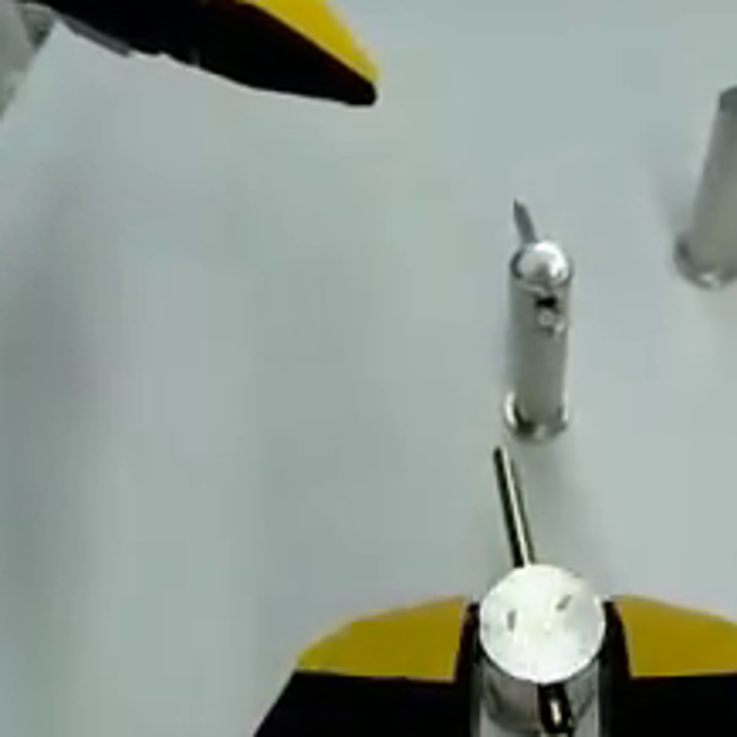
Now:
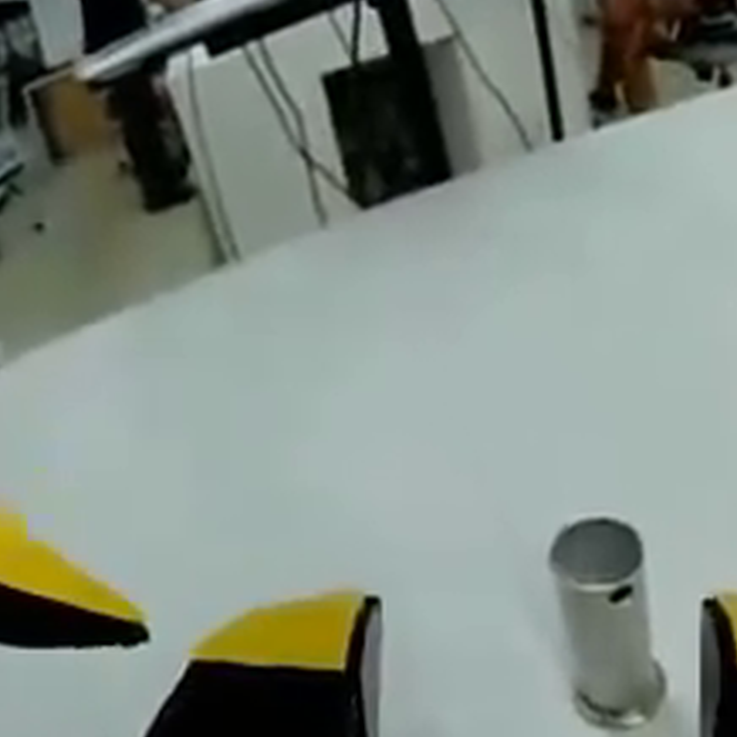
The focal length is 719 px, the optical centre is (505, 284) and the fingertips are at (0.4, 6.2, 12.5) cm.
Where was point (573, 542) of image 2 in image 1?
[732, 96]
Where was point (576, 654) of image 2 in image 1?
[697, 201]
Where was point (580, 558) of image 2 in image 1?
[736, 105]
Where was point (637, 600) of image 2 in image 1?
out of view
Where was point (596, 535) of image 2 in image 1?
out of view
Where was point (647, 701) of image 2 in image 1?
[730, 270]
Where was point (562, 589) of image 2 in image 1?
[718, 122]
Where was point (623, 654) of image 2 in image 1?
[728, 223]
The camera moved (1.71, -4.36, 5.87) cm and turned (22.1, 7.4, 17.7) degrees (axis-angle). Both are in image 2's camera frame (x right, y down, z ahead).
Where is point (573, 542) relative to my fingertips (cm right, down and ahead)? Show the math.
Match in image 1: (732, 96)
Lens distortion: too large to triangulate
Depth ≈ 14.2 cm
Right of the camera ≈ 1.4 cm
Down from the camera ≈ 5.4 cm
From the fingertips = (right, down, depth) - fingertips = (1.4, 5.4, 14.2) - (0.4, 6.2, 12.5) = (1.0, -0.8, 1.7) cm
If I closed now, would that point be between the fingertips? no
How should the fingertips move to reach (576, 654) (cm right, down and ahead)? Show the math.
Match in image 1: (697, 201)
Lens distortion: too large to triangulate
Depth ≈ 15.1 cm
Right of the camera ≈ 1.7 cm
Down from the camera ≈ 8.6 cm
From the fingertips = (right, down, depth) - fingertips = (1.7, 8.6, 15.1) - (0.4, 6.2, 12.5) = (1.3, 2.4, 2.6) cm
If I closed now, would that point be between the fingertips? no
